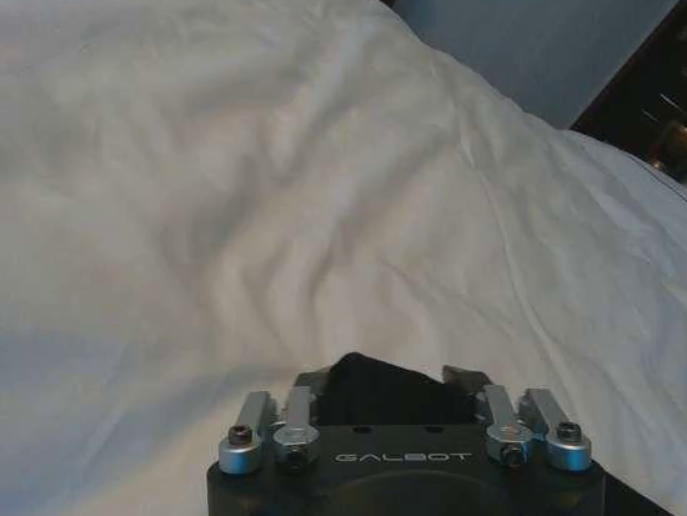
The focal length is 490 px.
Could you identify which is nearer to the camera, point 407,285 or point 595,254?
point 407,285

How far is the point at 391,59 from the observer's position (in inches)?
30.15

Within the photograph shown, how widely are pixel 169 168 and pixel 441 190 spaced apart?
0.868ft

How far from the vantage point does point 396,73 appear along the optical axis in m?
0.709

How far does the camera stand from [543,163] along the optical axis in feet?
2.809

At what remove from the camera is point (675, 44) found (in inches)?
116.78

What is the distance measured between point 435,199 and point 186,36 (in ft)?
0.788

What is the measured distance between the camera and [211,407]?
0.582 feet

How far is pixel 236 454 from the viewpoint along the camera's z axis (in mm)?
118

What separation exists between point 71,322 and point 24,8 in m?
0.213

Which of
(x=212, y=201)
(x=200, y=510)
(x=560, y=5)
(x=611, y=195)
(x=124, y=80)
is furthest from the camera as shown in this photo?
(x=560, y=5)

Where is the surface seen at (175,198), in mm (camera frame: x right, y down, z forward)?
(-83, -30, 249)

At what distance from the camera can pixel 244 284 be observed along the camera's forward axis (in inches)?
9.30

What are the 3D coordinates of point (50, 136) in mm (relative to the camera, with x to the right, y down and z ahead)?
(-130, -54, 224)

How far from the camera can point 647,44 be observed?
9.934ft

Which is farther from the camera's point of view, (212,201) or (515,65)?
(515,65)

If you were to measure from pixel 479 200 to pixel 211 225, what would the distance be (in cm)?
30.9

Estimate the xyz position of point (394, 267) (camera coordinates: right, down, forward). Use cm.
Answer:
(3.3, 0.7, 31.5)

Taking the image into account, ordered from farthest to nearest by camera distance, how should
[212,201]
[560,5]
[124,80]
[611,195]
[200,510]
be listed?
[560,5] > [611,195] > [124,80] > [212,201] > [200,510]

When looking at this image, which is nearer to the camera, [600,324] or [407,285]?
[407,285]

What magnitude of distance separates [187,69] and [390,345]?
246 mm

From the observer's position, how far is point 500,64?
3.227 metres

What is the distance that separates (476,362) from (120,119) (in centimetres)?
23.7
